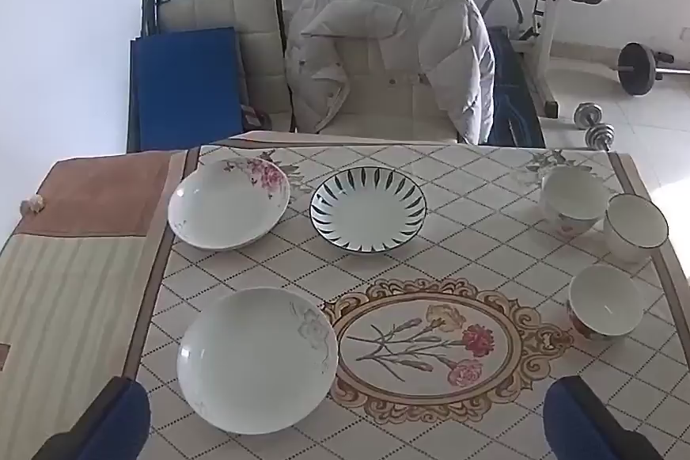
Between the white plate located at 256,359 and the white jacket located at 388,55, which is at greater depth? The white jacket
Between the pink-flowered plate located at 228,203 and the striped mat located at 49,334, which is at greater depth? The pink-flowered plate
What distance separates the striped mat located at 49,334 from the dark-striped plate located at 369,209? 559 millimeters
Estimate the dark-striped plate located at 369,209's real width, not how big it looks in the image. 186 millimeters
